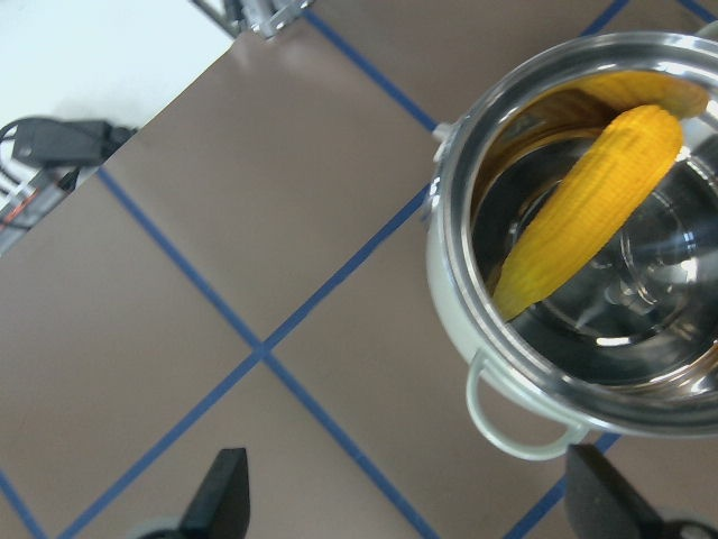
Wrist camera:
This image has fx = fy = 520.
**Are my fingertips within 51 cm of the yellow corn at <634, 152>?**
Yes.

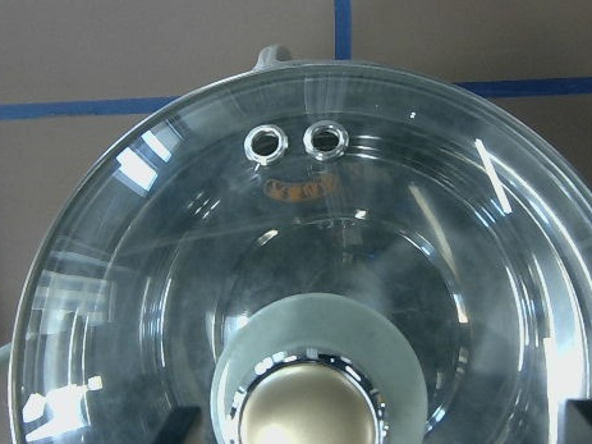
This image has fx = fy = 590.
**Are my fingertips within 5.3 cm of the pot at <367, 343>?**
Yes.

